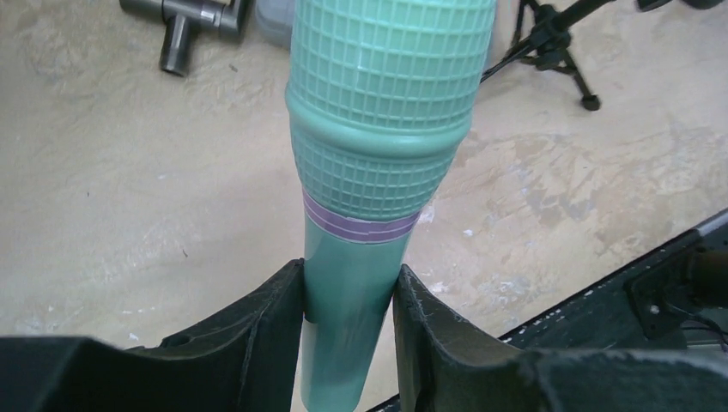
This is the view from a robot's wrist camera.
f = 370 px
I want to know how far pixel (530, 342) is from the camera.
~0.366 meters
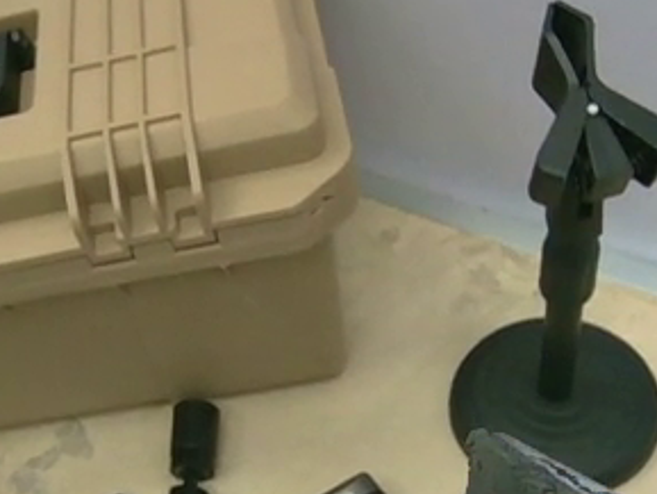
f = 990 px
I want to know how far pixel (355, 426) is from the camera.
~0.567 meters
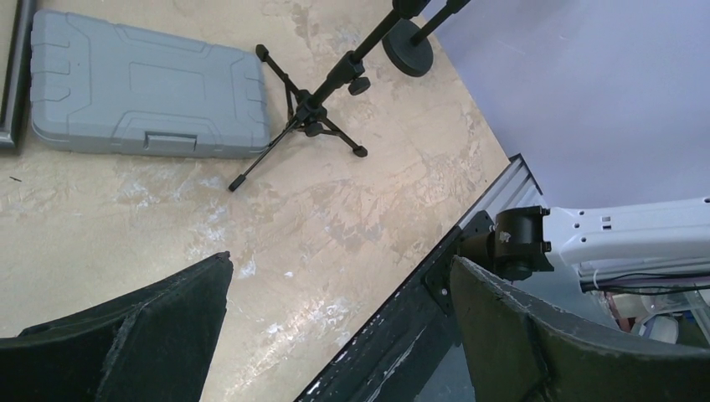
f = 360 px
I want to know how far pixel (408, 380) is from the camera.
~0.451 meters
